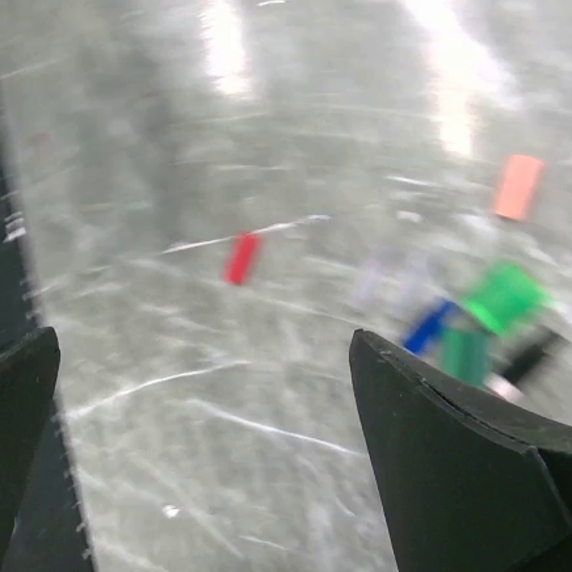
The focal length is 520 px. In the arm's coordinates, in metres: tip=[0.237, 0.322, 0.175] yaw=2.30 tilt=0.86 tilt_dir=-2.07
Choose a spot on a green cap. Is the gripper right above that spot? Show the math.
Green cap: pixel (505, 297)
Spot straight below the gripper: (313, 289)
Error right in the image ≈ 0.097 m
Error up in the image ≈ 0.000 m
Image right, in the arm's axes = (cos(yaw), sin(yaw)) = (cos(2.30), sin(2.30)) = (-0.666, 0.746)
Image up, in the arm's axes = (-sin(yaw), cos(yaw)) = (-0.746, -0.666)
Move = error right × image right + error up × image up = 0.097 × (-0.666, 0.746) + 0.000 × (-0.746, -0.666) = (-0.065, 0.072) m
Goal = tip + move = (0.237, 0.322) + (-0.065, 0.072) = (0.172, 0.394) m
Length of the move = √((-0.065)² + 0.072²) = 0.097 m
Lined up (within 0.02 m)? 0.097 ≥ 0.02, so no
